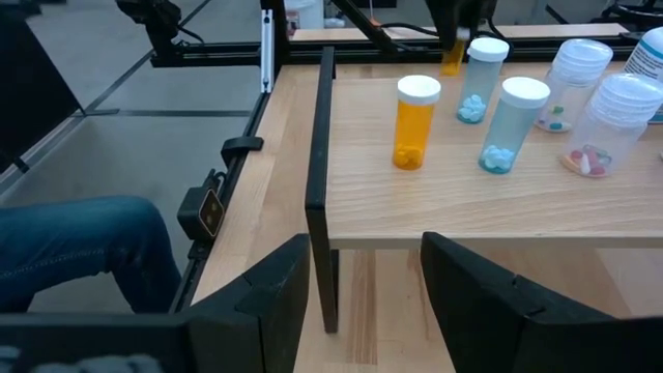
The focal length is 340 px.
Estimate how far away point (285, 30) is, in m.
0.65
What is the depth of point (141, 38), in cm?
295.6
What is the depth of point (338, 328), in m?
0.30
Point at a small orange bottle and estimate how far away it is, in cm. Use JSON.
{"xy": [420, 88], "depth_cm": 20.4}
